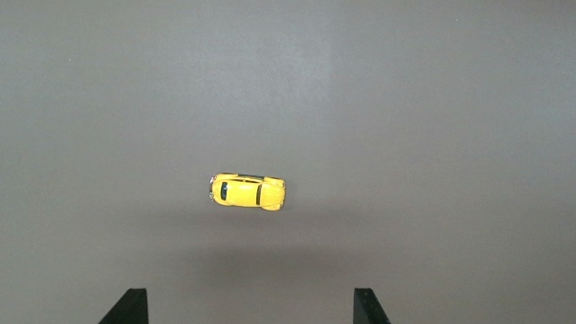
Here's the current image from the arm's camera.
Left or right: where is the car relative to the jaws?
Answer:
left
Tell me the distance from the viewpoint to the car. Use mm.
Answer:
518
